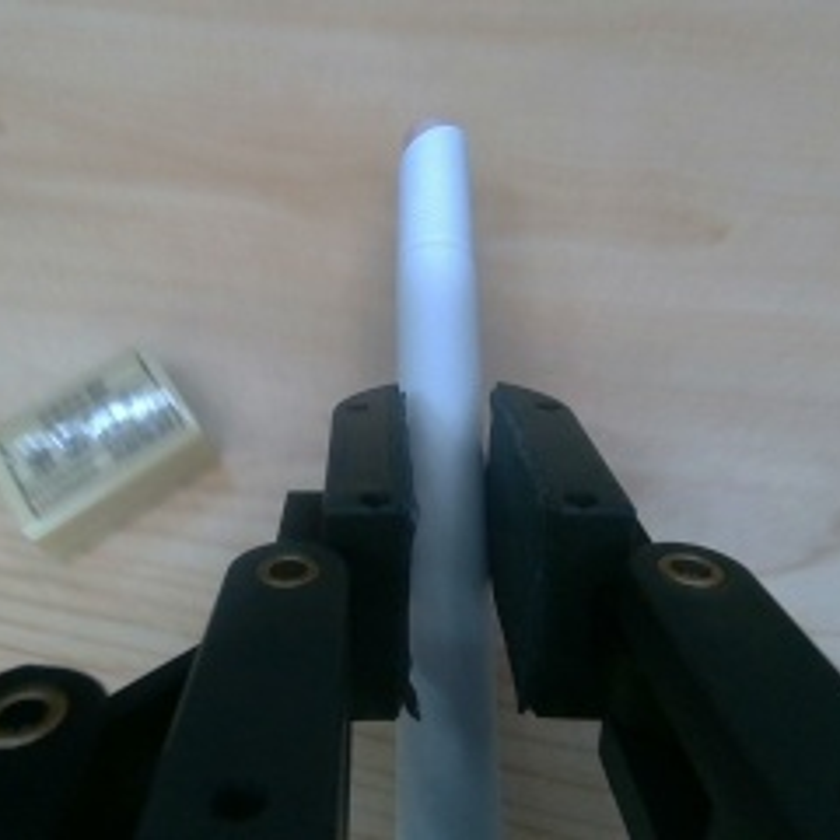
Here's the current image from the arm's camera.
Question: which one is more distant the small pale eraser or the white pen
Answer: The small pale eraser

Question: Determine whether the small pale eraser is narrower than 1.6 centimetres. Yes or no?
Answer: No

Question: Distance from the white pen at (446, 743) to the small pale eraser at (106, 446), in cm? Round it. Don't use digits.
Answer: Seven centimetres

